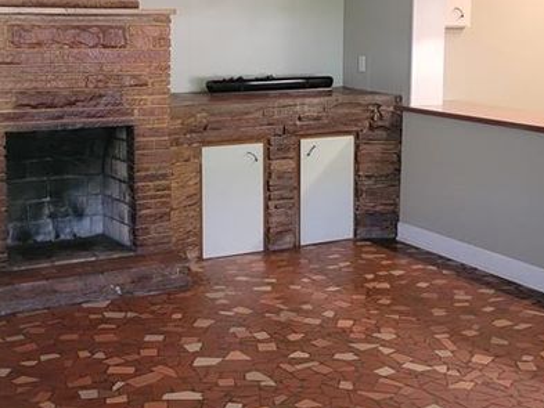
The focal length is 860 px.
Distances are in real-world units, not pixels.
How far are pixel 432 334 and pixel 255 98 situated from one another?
1942 mm

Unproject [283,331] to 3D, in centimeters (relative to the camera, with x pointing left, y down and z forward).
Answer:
(-5, 58, 406)

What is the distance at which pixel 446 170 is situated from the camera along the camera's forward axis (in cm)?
527

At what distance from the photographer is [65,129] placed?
4590 mm

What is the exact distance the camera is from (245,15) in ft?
18.6

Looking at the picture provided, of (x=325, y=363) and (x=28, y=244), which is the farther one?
(x=28, y=244)

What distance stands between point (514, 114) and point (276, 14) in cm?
175

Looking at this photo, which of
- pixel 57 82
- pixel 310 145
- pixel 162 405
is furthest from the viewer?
pixel 310 145

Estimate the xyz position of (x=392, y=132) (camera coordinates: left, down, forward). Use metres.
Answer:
(-0.79, -0.47, 5.59)

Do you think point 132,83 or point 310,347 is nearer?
point 310,347

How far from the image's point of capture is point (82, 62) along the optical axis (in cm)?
446

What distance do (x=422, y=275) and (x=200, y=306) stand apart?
4.33 ft

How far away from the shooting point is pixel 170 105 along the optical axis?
4885 millimetres

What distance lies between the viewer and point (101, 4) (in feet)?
14.9

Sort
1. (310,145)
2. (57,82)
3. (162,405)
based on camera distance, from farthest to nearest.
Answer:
1. (310,145)
2. (57,82)
3. (162,405)

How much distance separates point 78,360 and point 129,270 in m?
0.88

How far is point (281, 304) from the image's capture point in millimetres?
4426

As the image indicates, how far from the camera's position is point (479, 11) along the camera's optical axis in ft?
19.5

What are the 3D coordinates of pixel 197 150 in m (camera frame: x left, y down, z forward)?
(0.44, -0.32, 5.06)

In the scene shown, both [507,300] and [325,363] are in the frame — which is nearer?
[325,363]

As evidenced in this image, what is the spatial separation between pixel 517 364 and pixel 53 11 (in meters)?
2.77

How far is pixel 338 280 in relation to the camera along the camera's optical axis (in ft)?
15.9

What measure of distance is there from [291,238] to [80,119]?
1.62m
